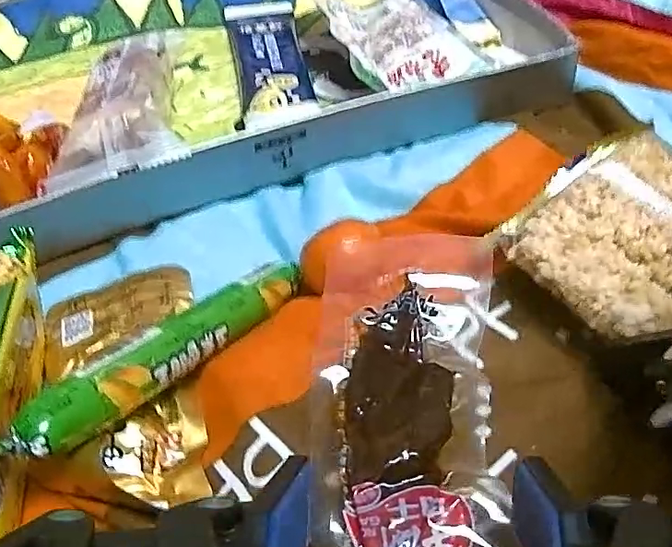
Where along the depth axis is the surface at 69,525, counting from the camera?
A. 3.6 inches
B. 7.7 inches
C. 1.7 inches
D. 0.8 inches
A.
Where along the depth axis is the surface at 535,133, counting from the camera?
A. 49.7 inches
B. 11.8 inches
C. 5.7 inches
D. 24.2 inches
B.
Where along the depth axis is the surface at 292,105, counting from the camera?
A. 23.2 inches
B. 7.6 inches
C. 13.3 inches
C.
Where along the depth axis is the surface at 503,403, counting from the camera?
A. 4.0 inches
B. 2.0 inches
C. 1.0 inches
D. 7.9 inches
D.
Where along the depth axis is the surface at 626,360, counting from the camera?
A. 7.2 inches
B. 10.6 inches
A.
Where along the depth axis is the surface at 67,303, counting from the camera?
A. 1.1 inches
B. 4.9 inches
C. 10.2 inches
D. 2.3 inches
C.
